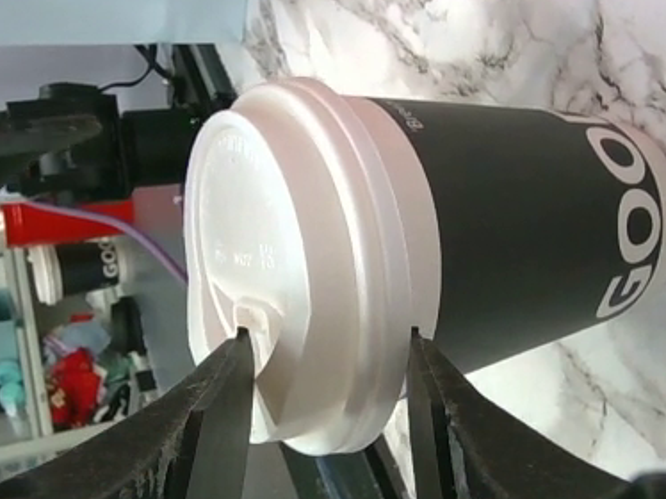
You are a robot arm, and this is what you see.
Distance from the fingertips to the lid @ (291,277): two centimetres.
